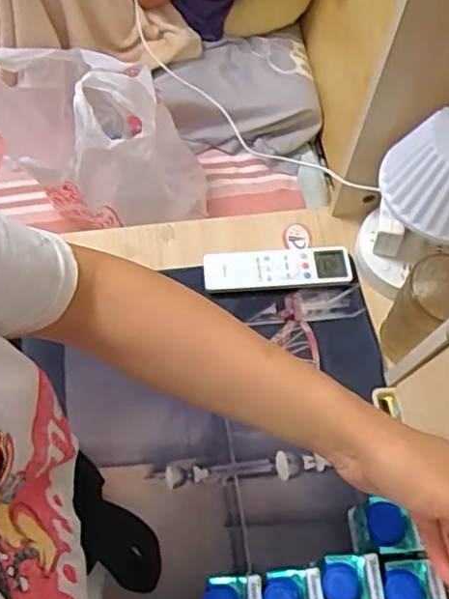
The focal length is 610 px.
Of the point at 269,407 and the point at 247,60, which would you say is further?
the point at 247,60

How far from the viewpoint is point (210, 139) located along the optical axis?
3.739 ft

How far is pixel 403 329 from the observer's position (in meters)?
0.643

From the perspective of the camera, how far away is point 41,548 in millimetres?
379

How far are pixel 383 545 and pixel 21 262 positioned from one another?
0.384 meters

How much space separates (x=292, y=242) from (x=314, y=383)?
15.16 inches

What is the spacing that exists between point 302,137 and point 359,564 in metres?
0.847

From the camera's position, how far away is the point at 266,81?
1154mm

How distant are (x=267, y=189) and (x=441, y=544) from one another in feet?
2.605

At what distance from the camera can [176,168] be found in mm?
1076

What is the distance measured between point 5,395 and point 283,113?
35.99 inches

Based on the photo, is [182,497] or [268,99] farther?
[268,99]

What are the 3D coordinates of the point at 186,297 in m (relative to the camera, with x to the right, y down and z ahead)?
(-0.025, -0.002, 0.409)

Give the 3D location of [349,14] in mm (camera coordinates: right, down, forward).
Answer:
(215, -493, 1037)

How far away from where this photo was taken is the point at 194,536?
2.010 feet

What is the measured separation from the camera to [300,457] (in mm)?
647

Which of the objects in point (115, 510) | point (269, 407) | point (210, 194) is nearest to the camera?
point (269, 407)

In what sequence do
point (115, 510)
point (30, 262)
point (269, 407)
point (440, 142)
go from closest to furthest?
point (30, 262)
point (269, 407)
point (115, 510)
point (440, 142)

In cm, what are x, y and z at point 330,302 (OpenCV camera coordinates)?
(12.6, 0.4, 72.5)

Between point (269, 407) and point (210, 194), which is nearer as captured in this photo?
point (269, 407)

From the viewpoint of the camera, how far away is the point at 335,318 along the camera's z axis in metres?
0.720

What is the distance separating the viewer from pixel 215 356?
39.9 centimetres
